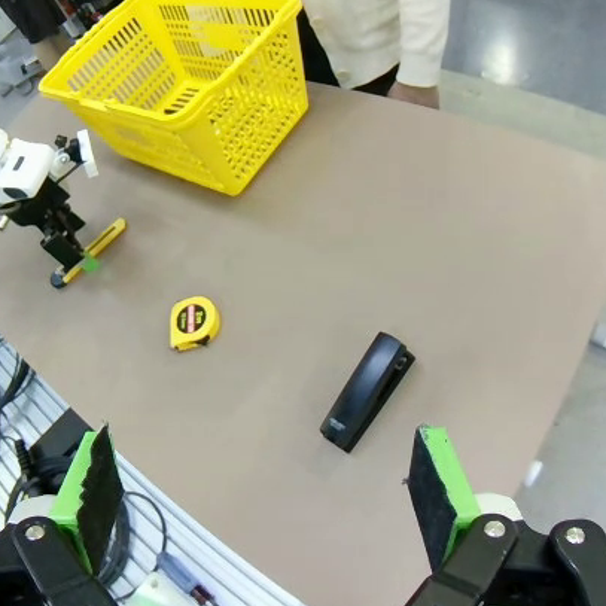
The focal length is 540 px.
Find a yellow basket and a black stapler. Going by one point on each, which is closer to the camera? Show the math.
Yellow basket: at (186, 79), depth ≈ 90.8 cm
Black stapler: at (387, 359), depth ≈ 48.9 cm
Compare the depths: 48.9 < 90.8
Answer: black stapler
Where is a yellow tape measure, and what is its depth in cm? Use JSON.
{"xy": [195, 322], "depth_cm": 62.9}
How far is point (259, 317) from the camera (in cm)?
62.5
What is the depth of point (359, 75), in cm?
89.2
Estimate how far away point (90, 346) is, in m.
0.693
